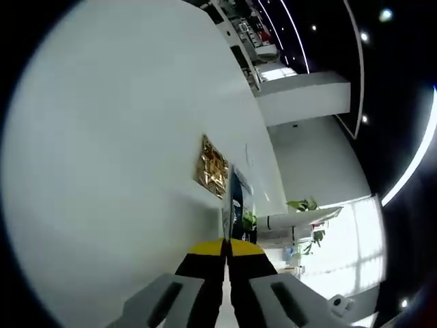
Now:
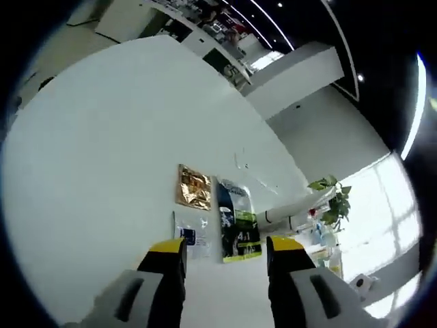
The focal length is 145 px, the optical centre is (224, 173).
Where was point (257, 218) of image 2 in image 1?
[257, 221]
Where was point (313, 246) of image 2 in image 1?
[282, 262]
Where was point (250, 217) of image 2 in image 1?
[252, 218]
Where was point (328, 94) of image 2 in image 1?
[327, 124]
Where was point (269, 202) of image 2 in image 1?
[263, 208]
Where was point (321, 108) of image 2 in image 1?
[317, 135]
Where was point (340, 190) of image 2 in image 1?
hidden
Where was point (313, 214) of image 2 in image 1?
[312, 230]
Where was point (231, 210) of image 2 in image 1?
[240, 206]
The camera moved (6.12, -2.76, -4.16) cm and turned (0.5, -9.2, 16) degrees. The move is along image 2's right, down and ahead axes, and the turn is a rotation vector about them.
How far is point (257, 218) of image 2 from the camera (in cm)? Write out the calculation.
Match in image 1: (257, 221)
Lens distortion: small
Corrected for the turn = (257, 221) rotated by (-0.5, 9.2, -16) degrees = (296, 210)
Parallax in x = 296 - 257 = 39 px
Pixels from centre = 296 - 224 = 72 px
Depth = (focal length * move right - pixels from centre * move ahead) / parallax = (145 * 6.12 - 72 * (-4.16)) / 39 = (887.4 - (-299.52)) / 39 = 1186.92 / 39 = 30.4 cm
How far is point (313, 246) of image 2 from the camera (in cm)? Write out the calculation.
Match in image 1: (282, 262)
Lens distortion: too large to triangulate
Depth ≈ 68.2 cm
